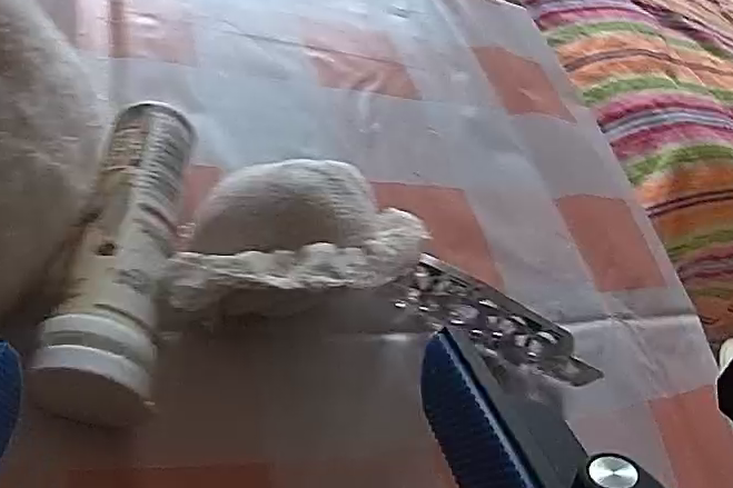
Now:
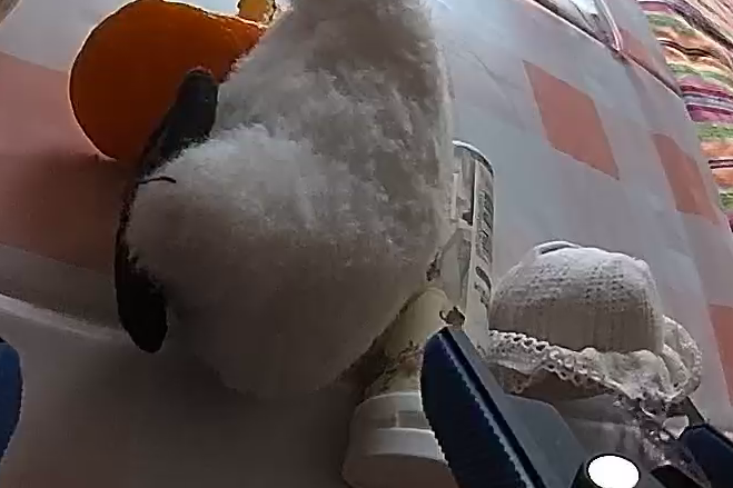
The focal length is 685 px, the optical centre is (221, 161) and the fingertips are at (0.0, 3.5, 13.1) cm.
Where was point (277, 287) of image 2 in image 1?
out of view
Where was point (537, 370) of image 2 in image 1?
[206, 283]
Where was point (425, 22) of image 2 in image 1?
[12, 11]
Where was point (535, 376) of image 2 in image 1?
[209, 289]
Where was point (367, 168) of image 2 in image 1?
out of view
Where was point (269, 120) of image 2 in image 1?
out of view
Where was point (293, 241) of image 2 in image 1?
out of view
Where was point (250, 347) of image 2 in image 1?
out of view
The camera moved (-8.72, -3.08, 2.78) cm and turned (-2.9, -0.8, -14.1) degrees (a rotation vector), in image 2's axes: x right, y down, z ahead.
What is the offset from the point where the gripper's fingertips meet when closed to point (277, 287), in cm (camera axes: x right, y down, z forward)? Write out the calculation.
In image 1: out of view, so can't triangulate
Estimated depth ~ 11.5 cm
Right of the camera = (x - centre x) * depth / focal length = (277 - 221) * 11.5 / 685 = 0.9 cm
Down from the camera = (y - centre y) * depth / focal length = (287 - 161) * 11.5 / 685 = 2.1 cm
Offset = (right, down, depth) - fingertips = (0.9, 2.1, 11.5) - (0.0, 3.5, 13.1) = (0.9, -1.4, -1.6) cm
Between the fingers? maybe
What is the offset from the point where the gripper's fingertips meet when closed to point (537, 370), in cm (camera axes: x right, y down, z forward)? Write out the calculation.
In image 1: (206, 283)
Lens distortion: too large to triangulate
Estimated depth ~ 15.3 cm
Right of the camera ~ 7.9 cm
Down from the camera ~ 5.2 cm
Offset = (right, down, depth) - fingertips = (7.9, 5.2, 15.3) - (0.0, 3.5, 13.1) = (7.9, 1.7, 2.2) cm
Between the fingers? no
